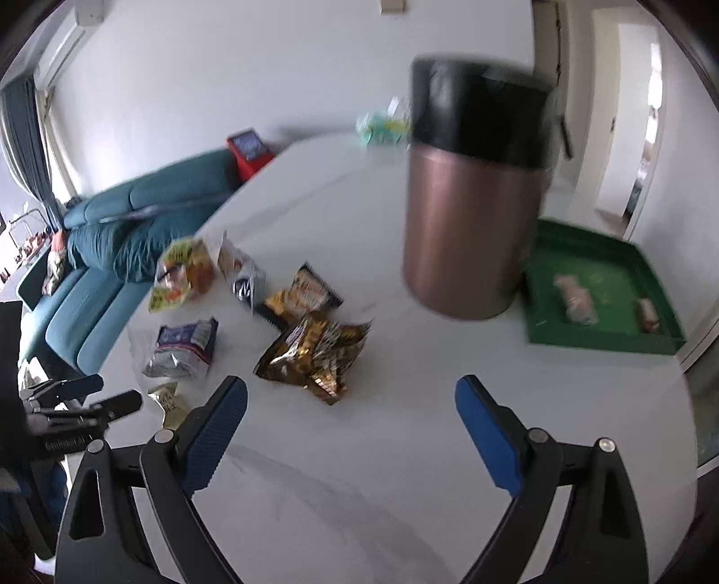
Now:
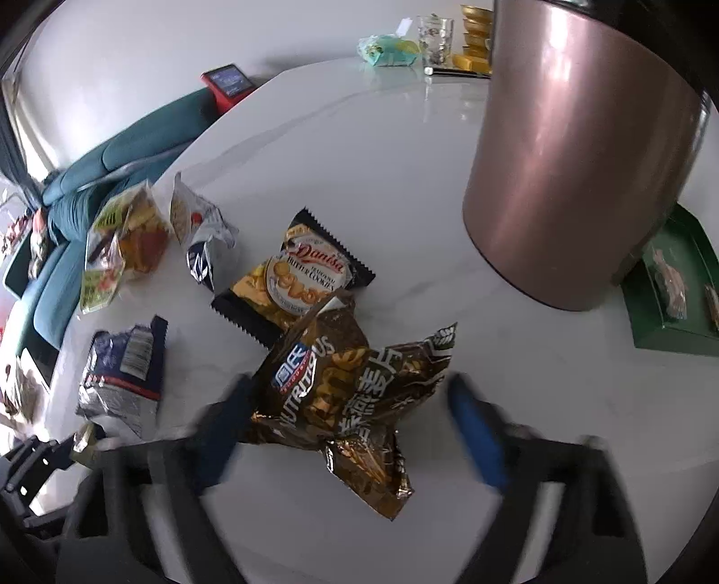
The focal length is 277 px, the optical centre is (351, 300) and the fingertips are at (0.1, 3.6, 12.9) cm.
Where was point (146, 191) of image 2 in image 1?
[202, 241]
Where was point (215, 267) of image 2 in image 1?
[254, 292]
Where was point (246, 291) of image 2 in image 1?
[272, 304]
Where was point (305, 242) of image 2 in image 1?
[305, 280]
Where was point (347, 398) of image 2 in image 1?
[318, 341]
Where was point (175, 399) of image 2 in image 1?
[219, 364]
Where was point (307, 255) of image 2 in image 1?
[306, 287]
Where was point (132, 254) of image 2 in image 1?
[192, 280]
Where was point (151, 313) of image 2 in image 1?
[208, 315]
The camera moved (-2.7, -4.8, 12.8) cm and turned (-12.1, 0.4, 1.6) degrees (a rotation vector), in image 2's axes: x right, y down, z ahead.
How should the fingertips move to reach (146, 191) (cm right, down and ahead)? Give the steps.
Match in image 1: (202, 241)
Lens distortion: too large to triangulate
Estimated depth ≈ 18.4 cm
Right of the camera ≈ -18.5 cm
Down from the camera ≈ -9.8 cm
From the fingertips = (right, down, depth) - fingertips = (-18.5, -9.8, 18.4) - (0.1, 3.6, 12.9) = (-18.6, -13.4, 5.5) cm
Would the fingertips close on that exact spot? no
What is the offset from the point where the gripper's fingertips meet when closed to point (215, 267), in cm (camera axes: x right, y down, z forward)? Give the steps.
Match in image 1: (254, 292)
Lens distortion: too large to triangulate
Estimated depth ≈ 14.9 cm
Right of the camera ≈ -8.1 cm
Down from the camera ≈ -1.9 cm
From the fingertips = (right, down, depth) - fingertips = (-8.1, -1.9, 14.9) - (0.1, 3.6, 12.9) = (-8.2, -5.5, 2.0) cm
Would the fingertips close on that exact spot? no
